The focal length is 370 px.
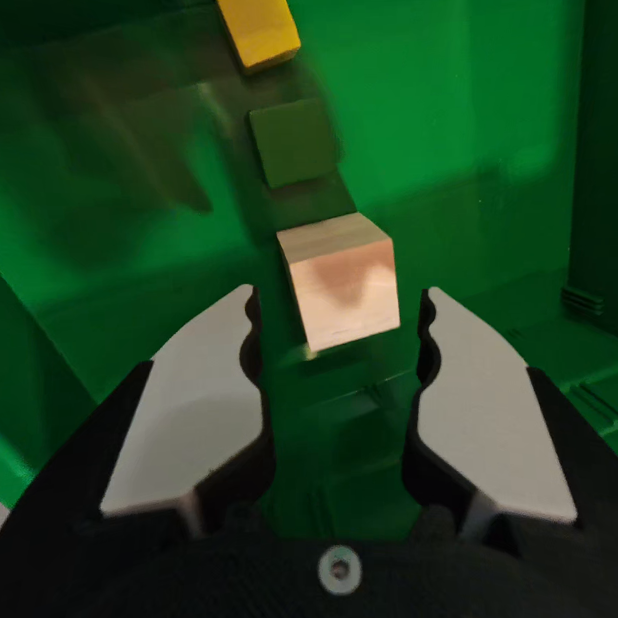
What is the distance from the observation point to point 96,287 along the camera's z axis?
0.539ft

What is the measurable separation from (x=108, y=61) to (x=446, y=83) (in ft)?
0.419

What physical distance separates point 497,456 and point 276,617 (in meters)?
0.046

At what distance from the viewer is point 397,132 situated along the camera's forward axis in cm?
15.9

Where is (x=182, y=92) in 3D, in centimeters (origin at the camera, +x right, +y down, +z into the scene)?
(-4.5, -7.8, 14.1)

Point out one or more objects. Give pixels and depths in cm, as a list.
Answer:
- yellow cube (258,21): 11.8 cm
- pale wooden cube (340,284): 13.7 cm
- green plastic bin (475,115): 16.1 cm
- green cube (292,142): 12.9 cm

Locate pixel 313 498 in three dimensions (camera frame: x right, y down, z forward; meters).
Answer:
(0.003, 0.087, 0.172)

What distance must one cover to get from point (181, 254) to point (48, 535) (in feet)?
0.392

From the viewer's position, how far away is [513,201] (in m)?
0.182

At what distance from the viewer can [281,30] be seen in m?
0.120

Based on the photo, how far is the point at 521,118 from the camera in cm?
16.5

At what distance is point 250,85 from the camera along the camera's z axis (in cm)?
14.3

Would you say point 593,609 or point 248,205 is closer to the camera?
point 593,609

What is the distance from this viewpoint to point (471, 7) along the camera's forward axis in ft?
0.472

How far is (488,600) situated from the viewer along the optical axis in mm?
46

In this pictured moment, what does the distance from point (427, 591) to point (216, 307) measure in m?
0.088
